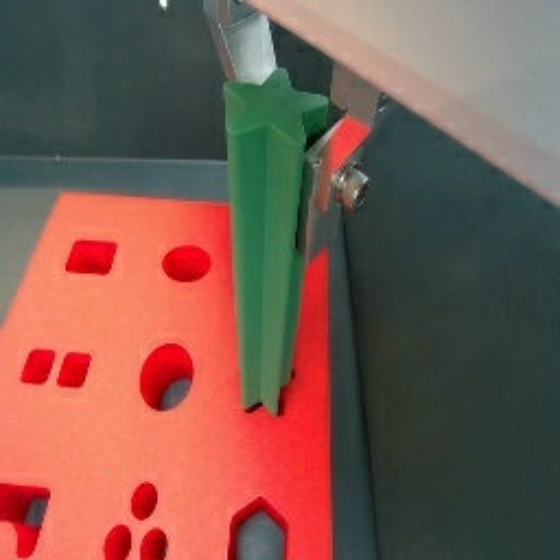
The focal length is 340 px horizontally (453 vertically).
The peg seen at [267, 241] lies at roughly 0.145 meters from the camera.
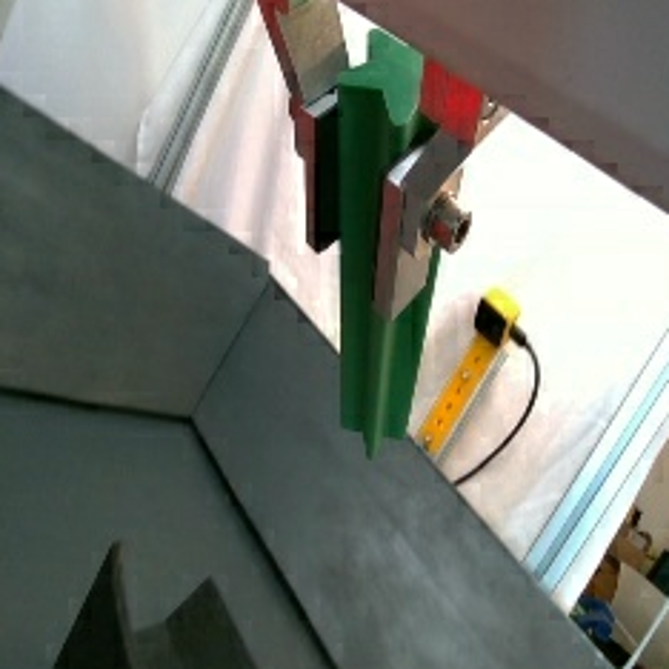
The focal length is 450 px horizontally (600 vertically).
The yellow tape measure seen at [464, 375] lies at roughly 0.591 meters from the camera.
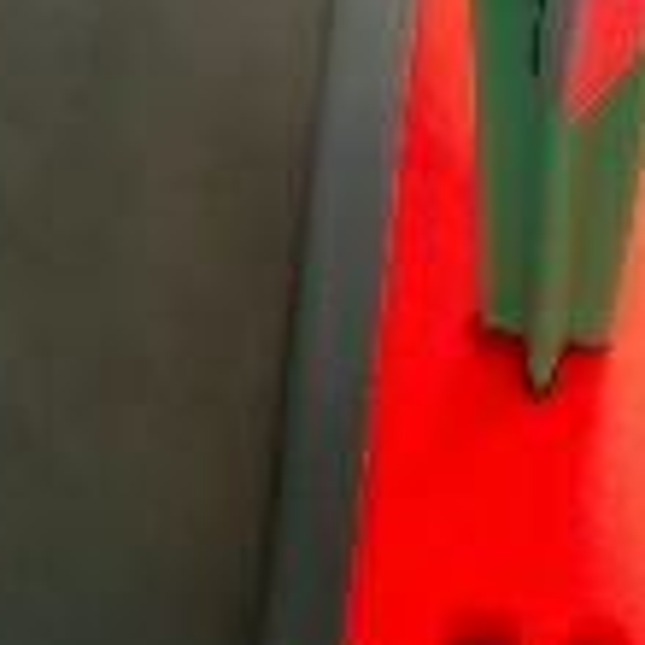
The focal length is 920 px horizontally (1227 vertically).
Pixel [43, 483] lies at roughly 0.230 meters from the camera.
